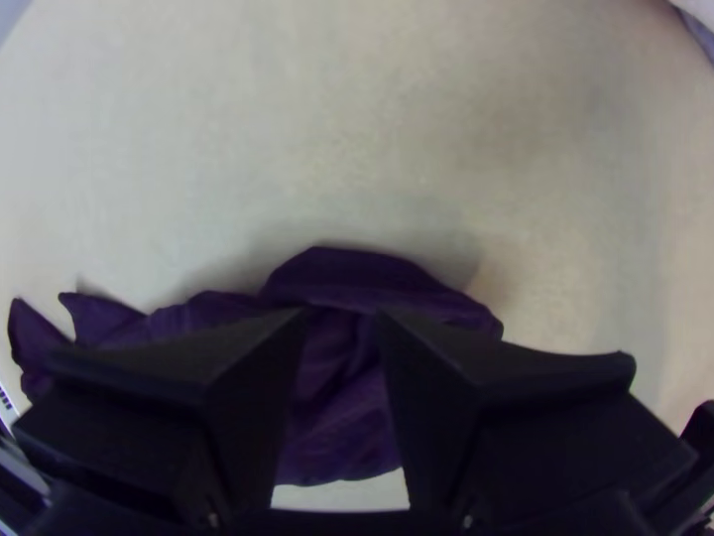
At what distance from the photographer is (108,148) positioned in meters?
0.19

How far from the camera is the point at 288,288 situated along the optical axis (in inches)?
6.56

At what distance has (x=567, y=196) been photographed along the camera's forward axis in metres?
0.16

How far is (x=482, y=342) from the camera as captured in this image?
6.9 centimetres

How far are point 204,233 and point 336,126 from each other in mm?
105

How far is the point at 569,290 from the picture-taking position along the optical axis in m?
0.18

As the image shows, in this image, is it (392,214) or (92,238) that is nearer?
(392,214)

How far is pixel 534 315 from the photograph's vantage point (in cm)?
19.0

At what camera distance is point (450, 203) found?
0.17m

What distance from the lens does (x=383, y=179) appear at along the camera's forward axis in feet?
0.57

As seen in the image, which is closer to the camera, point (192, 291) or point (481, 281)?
point (481, 281)

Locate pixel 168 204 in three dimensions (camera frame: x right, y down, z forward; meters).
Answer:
(-0.123, -0.038, 0.196)

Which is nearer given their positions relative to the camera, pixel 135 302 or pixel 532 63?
pixel 532 63

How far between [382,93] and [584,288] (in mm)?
169

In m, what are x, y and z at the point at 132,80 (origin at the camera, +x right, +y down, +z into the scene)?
(-0.155, -0.124, 0.170)

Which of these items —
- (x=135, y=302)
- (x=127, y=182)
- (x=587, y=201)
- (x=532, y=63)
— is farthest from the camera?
(x=135, y=302)

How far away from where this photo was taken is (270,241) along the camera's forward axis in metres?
0.19

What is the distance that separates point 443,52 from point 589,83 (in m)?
0.09

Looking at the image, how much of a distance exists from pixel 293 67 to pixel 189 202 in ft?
0.34

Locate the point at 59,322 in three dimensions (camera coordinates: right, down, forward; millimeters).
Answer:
(-314, 71, 258)

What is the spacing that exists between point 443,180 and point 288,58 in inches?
4.28

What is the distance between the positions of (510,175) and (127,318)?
0.29 metres

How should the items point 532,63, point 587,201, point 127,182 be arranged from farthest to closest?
1. point 127,182
2. point 587,201
3. point 532,63
